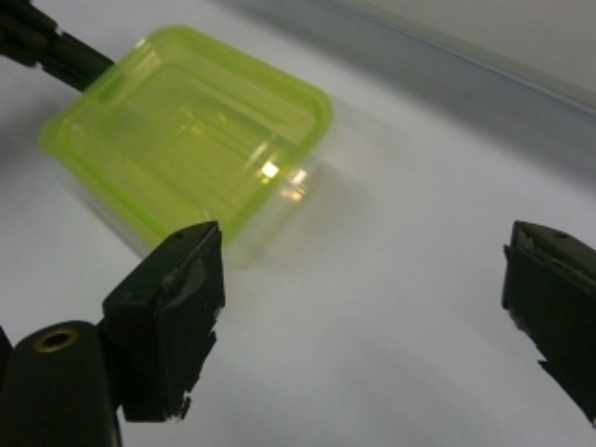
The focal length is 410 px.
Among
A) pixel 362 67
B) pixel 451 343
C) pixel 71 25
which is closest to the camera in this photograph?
pixel 451 343

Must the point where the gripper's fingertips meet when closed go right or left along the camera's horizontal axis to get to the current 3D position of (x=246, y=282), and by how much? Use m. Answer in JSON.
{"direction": "left", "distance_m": 0.045}

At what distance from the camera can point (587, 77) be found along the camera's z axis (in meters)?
0.207

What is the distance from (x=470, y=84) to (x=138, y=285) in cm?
23.6

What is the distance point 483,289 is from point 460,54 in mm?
152

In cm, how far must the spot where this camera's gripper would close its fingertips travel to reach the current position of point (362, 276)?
9.8

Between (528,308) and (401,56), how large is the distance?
0.224 metres

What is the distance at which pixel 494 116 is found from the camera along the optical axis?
0.745 ft

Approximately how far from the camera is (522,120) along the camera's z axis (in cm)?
22.1

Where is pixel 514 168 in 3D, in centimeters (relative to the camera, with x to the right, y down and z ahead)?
(11.7, -3.0, 21.0)

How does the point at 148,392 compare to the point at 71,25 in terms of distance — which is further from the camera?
the point at 71,25

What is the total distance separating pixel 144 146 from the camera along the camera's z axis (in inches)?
10.52

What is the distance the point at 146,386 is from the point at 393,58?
0.256m

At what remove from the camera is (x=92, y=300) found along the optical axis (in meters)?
0.244

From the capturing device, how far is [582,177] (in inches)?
7.79

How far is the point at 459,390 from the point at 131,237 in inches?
8.00

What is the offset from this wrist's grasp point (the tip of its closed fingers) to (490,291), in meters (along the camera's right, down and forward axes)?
(0.074, 0.024, 0.074)

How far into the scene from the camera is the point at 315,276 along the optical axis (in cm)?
21.3

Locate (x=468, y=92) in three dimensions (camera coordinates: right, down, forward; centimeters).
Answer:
(10.4, -8.0, 23.9)

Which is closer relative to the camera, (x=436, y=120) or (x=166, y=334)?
(x=166, y=334)

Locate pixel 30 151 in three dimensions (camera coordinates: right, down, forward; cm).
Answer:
(-19.9, -5.4, 31.6)

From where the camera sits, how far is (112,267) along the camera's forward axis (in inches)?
9.87

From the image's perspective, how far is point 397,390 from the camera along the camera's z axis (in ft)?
0.584

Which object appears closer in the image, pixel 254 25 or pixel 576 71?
pixel 576 71

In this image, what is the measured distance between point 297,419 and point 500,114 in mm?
198

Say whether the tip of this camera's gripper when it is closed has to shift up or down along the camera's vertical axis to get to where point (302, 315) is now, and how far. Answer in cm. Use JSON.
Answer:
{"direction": "down", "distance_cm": 3.8}

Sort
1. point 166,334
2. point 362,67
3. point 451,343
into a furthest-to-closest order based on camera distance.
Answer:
point 362,67 > point 451,343 > point 166,334
